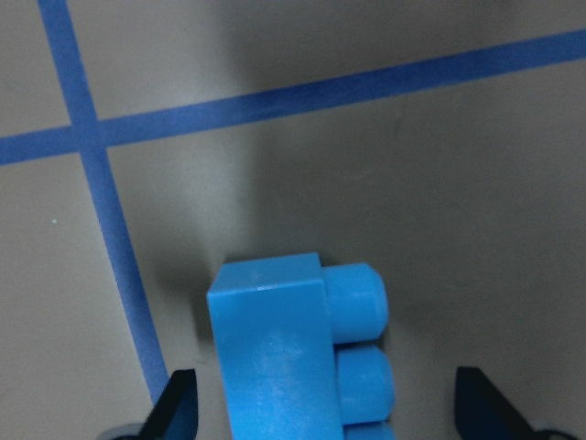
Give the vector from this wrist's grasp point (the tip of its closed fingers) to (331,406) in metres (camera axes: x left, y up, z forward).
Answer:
(0.001, -0.002, -0.023)

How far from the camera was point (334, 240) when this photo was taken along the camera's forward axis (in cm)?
16.2

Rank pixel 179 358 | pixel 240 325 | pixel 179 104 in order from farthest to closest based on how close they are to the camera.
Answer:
1. pixel 179 358
2. pixel 179 104
3. pixel 240 325

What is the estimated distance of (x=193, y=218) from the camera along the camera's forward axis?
16.0cm

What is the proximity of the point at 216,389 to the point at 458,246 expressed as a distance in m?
0.113

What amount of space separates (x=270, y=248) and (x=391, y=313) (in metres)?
0.055

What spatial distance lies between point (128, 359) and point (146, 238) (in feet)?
0.170

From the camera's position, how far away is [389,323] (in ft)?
0.557

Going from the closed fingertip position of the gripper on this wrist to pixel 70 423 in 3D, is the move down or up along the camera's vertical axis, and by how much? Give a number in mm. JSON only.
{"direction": "down", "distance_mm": 28}

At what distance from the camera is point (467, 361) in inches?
6.81

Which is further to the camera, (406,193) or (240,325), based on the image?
(406,193)

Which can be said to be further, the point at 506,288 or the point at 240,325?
the point at 506,288

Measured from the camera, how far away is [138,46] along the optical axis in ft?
0.480

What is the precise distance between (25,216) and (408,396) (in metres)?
0.167

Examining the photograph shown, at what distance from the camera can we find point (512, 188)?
0.517ft

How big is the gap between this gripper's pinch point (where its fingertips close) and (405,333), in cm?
3.6

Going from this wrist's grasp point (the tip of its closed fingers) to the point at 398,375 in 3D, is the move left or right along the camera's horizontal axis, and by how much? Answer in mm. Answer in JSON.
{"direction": "right", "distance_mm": 30}

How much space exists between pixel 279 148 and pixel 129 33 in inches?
2.54

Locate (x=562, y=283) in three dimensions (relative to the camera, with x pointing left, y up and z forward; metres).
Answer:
(-0.104, -0.024, 0.166)

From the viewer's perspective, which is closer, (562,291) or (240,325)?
(240,325)

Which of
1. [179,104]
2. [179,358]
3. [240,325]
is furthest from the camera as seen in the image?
[179,358]

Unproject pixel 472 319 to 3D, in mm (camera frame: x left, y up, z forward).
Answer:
(-71, -39, 169)

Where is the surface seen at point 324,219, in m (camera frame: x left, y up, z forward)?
(-0.011, 0.001, 0.160)

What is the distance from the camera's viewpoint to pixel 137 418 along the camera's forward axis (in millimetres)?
178

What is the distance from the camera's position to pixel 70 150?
0.154 metres

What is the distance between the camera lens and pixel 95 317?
0.551 feet

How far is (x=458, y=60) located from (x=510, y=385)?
131 mm
